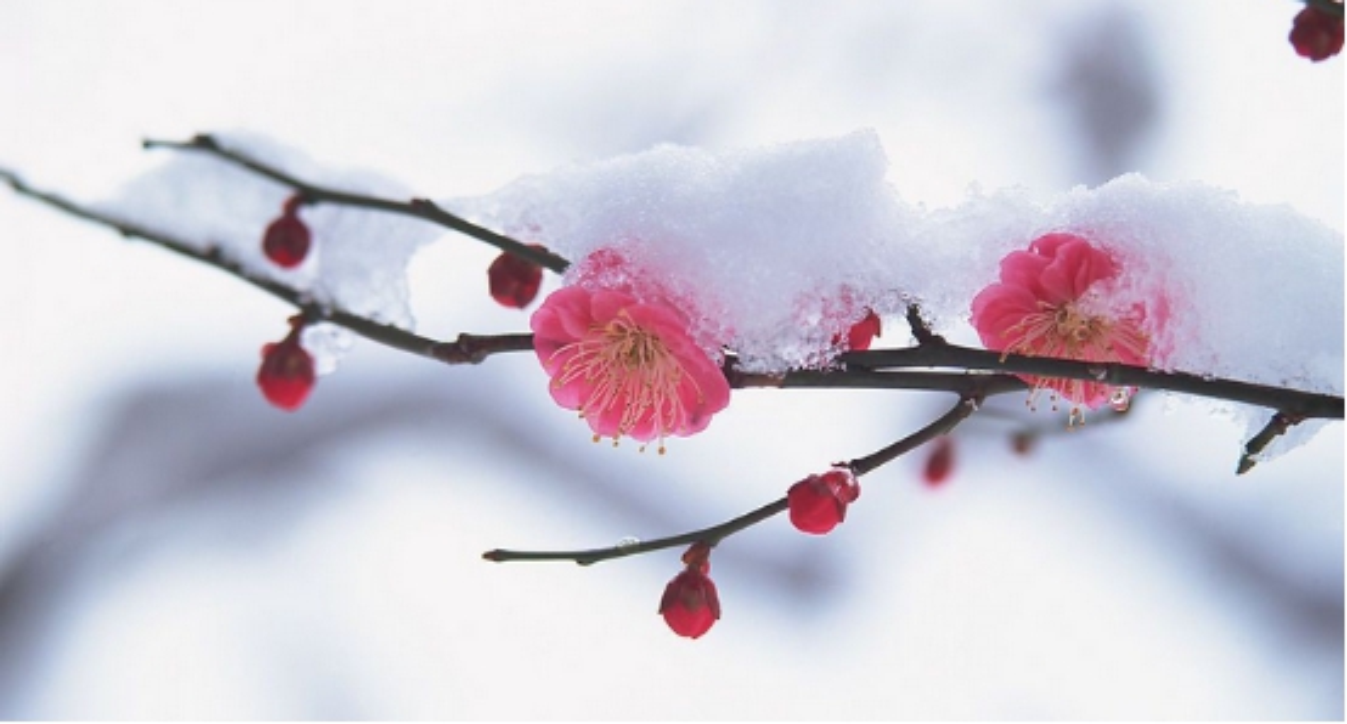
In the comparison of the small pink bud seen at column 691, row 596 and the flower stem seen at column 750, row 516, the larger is the flower stem.
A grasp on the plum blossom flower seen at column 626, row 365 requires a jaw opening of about 3 centimetres.
